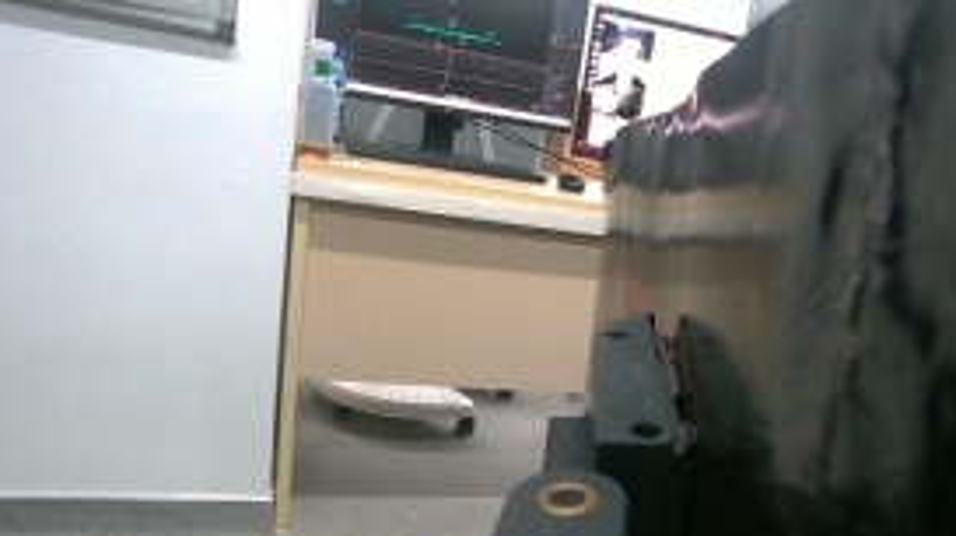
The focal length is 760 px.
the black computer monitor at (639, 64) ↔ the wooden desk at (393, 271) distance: 82.0 centimetres
